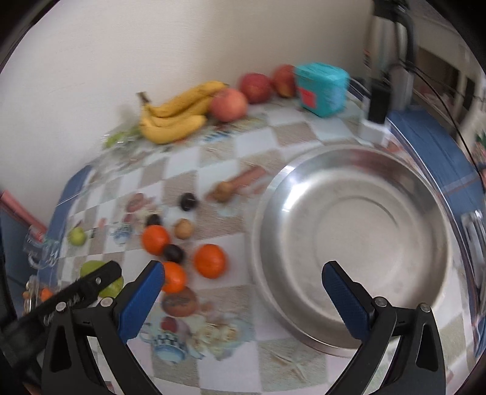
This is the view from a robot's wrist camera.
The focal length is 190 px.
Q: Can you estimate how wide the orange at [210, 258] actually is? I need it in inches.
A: Something like 1.4 inches.
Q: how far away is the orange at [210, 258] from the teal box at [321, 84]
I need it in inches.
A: I'd say 11.8 inches.
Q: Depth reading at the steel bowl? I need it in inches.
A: 7.6 inches or so.
